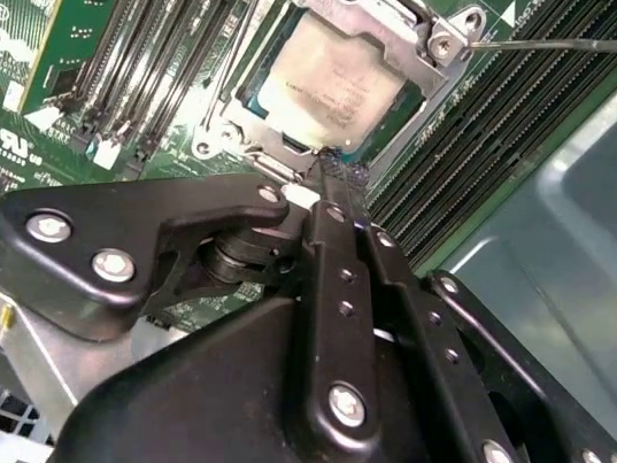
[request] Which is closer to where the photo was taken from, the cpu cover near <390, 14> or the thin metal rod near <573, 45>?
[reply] thin metal rod
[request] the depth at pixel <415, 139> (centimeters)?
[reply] 17.9
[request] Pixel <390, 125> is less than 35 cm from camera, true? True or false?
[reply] True.
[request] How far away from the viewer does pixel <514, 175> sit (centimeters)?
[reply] 18.8
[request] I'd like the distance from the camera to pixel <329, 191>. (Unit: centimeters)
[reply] 13.9
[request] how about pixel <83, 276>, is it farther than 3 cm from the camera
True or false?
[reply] True.
